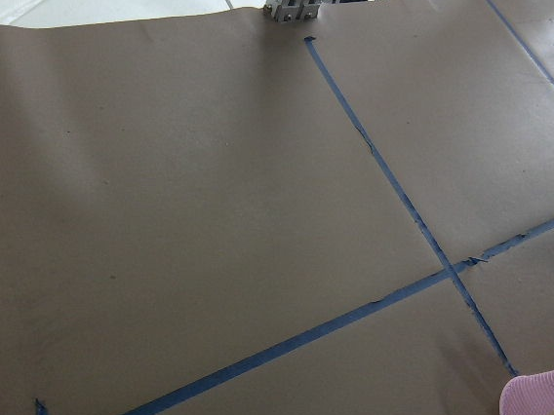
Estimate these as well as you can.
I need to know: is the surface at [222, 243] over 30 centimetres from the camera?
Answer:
Yep.
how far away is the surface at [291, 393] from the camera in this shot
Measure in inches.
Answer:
14.8 inches.
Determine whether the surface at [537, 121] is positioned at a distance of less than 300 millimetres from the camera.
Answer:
Nope.
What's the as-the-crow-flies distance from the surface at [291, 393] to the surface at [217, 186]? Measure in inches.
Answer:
8.1 inches.
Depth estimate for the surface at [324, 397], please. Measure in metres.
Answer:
0.383 metres.
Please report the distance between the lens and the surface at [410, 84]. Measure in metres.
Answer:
0.619 metres.
